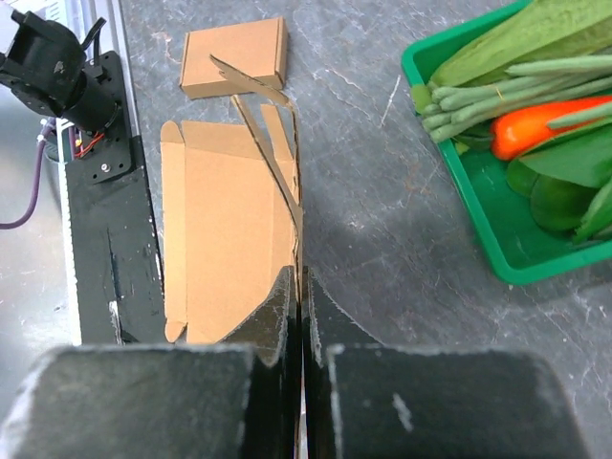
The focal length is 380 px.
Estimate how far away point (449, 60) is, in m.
0.367
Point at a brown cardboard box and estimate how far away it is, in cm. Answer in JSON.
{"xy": [253, 47], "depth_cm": 45.3}
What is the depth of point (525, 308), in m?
0.342
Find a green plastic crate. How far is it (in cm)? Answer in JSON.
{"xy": [526, 253], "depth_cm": 35.0}
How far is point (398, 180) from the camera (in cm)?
39.9
